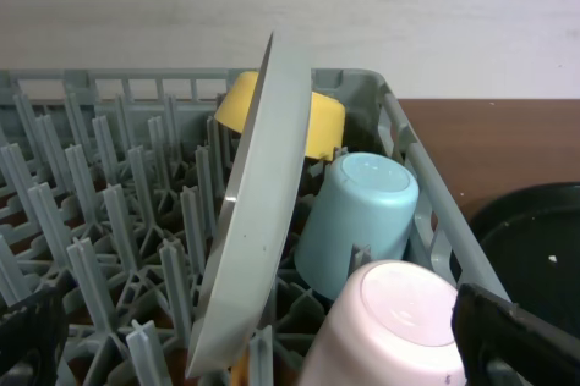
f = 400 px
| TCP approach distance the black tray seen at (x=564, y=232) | 22 cm |
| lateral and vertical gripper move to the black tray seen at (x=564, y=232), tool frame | 27 cm right / 13 cm down |
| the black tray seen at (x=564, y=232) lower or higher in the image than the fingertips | higher |
